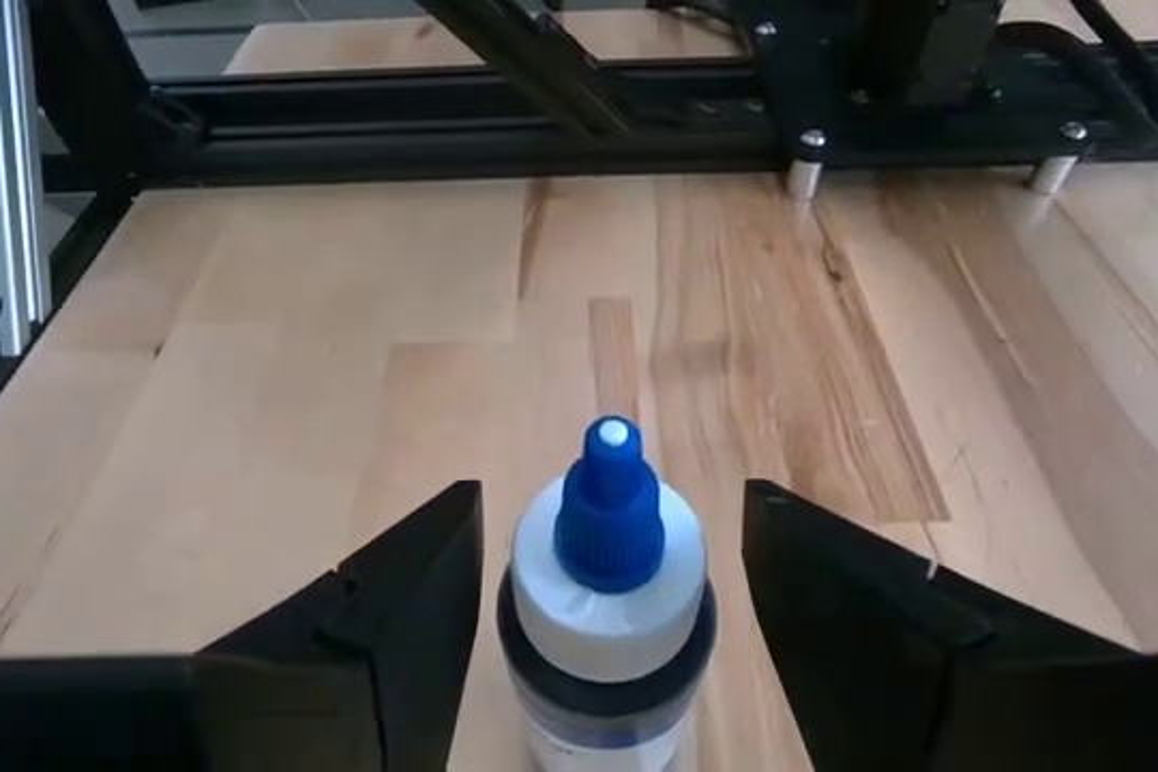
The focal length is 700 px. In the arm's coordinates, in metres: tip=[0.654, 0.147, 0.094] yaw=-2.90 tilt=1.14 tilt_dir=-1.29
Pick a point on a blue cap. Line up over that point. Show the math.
Blue cap: pixel (612, 535)
Where the gripper would land: (627, 709)
Offset right in the picture ≈ -0.002 m
Offset up in the picture ≈ -0.017 m, after correcting for the viewing angle (in raw pixels, the point is above the landing spot)
Picture right, in the arm's axes = (cos(yaw), sin(yaw)) = (cos(-2.90), sin(-2.90)) = (-0.971, -0.239)
Picture up, in the arm's axes = (-sin(yaw), cos(yaw)) = (0.239, -0.971)
Move = offset right × picture right + offset up × picture up = -0.002 × (-0.971, -0.239) + (-0.017) × (0.239, -0.971) = (-0.002, 0.017) m
Target = tip + move = (0.654, 0.147) + (-0.002, 0.017) = (0.652, 0.164) m
Distance to move = √((-0.002)² + 0.017²) = 0.017 m
Lined up to begin with (within 0.02 m)? 0.017 < 0.02, so yes
